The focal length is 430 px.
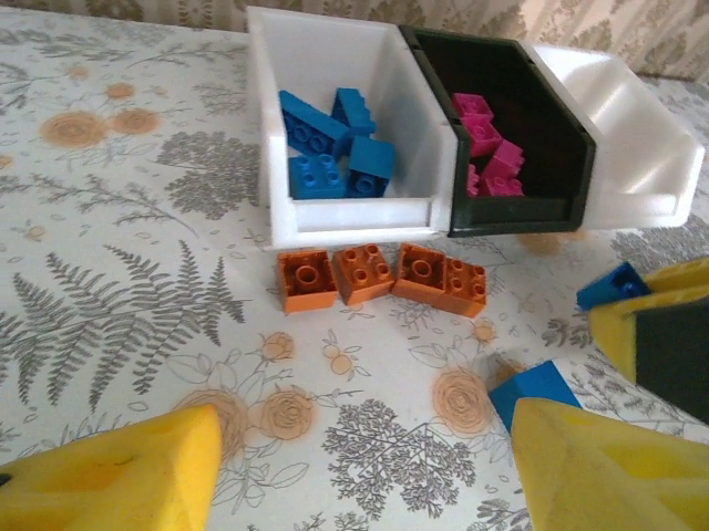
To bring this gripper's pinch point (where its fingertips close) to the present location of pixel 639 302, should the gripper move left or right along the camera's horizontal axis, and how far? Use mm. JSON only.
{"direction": "right", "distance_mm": 131}

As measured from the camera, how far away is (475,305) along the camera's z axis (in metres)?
0.29

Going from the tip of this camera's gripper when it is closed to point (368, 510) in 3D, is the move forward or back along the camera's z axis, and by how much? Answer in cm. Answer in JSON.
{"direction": "forward", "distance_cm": 12.2}

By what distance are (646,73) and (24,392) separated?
0.81 meters

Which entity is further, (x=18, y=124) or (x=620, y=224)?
(x=620, y=224)

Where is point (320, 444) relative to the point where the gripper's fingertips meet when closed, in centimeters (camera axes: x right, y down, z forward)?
(-2.2, 6.0, 13.5)

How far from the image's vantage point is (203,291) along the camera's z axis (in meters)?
0.26

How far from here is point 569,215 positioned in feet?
1.09

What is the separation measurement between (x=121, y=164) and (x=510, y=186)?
0.975 ft

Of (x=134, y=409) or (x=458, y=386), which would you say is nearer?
(x=134, y=409)

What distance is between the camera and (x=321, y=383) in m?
0.25

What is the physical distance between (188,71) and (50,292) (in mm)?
233

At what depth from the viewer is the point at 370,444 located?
235 mm

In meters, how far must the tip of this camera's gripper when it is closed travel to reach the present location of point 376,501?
0.15

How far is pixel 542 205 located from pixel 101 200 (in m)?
0.31

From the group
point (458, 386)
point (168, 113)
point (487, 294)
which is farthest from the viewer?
point (168, 113)

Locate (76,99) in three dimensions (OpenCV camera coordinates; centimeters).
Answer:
(-21.5, -12.8, 32.6)

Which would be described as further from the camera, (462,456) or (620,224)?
(620,224)

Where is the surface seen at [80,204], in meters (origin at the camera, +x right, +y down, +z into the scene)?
(-0.179, -0.040, 0.275)

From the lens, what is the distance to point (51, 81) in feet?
1.08

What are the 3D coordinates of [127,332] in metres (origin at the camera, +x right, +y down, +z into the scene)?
(-0.128, 0.037, 0.237)

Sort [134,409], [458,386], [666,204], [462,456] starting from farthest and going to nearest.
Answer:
[666,204] > [458,386] > [462,456] > [134,409]

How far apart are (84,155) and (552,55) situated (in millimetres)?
408

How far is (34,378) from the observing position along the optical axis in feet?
0.70

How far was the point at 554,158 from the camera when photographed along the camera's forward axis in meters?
0.35

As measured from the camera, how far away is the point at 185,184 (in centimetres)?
30.5

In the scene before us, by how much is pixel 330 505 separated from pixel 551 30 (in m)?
0.58
